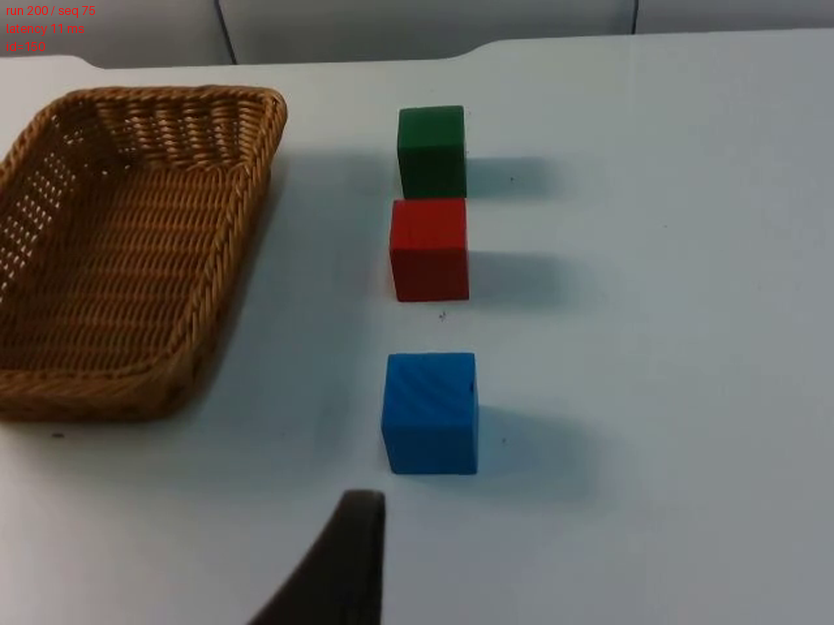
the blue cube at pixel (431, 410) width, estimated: 2.0 in
